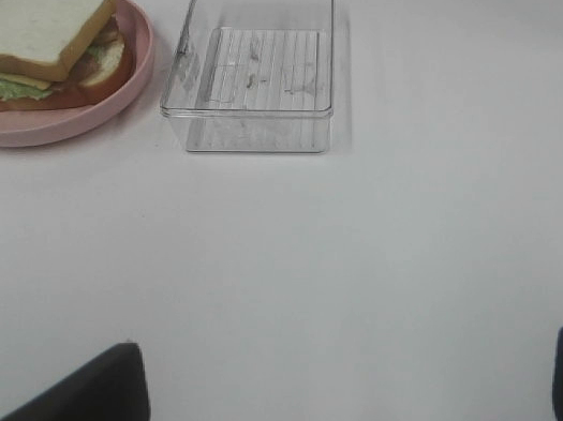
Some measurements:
From the hand's current position, the sandwich is to the left.
The left-right offset of the plate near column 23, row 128 with respect to the end effector is 10.2 inches to the left.
Counting only the direction the gripper points, the sandwich is ahead of the jaw tips by 15.0 inches.
The up/down move of the end effector in its own frame that lines it up with the sandwich is 2.0 inches up.
The gripper's remaining advance to be level with the plate is 14.1 inches.
